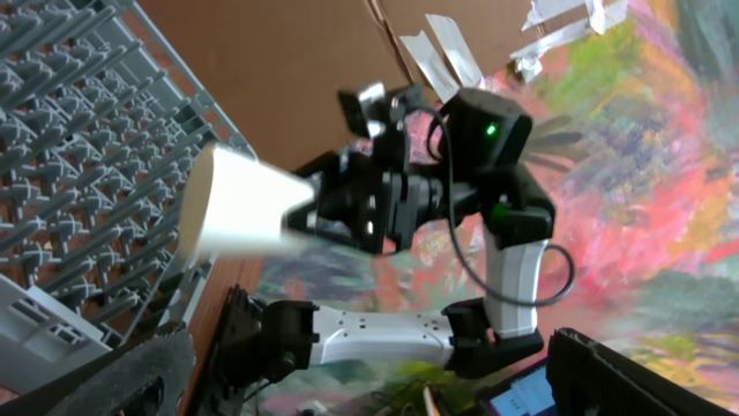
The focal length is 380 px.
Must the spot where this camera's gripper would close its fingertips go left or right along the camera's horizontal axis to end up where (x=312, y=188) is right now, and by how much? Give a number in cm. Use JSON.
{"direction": "left", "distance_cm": 4.5}

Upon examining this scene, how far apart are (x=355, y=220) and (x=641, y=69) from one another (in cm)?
107.4

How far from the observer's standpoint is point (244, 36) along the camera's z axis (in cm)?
76.6

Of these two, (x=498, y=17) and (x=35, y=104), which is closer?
(x=35, y=104)

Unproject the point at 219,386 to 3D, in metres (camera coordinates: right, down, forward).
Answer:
(-0.199, 0.234, 0.492)

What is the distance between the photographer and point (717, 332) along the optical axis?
1.592 m

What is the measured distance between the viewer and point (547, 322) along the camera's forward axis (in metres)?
1.475

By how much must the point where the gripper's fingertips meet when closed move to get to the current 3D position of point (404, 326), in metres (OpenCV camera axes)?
(0.046, 0.121, 0.400)

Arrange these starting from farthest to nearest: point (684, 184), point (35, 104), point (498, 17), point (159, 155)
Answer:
point (684, 184) → point (498, 17) → point (159, 155) → point (35, 104)

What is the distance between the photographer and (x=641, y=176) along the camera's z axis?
1153mm

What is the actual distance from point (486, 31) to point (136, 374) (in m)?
0.962

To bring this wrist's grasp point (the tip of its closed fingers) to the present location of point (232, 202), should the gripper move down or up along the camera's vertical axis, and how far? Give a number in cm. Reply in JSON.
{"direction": "up", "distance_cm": 3.8}

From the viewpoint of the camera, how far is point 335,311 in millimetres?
500

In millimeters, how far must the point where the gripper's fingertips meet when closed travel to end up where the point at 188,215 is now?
211

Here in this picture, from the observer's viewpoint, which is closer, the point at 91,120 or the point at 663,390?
the point at 663,390

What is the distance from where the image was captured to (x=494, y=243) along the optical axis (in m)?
0.407

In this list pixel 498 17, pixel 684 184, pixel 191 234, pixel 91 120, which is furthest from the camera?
pixel 684 184

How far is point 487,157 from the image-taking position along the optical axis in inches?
13.50

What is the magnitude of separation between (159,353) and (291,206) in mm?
193

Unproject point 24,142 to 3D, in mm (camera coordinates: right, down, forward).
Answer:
(-390, -75, 419)

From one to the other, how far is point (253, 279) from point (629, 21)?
107.5cm

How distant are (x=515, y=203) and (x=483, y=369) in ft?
0.802

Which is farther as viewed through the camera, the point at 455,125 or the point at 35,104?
the point at 35,104

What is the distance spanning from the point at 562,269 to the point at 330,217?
1265 millimetres

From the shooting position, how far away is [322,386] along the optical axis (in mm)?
1507

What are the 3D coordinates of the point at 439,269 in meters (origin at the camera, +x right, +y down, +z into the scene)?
(0.229, 0.202, 1.256)

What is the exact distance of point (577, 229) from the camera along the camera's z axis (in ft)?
4.078
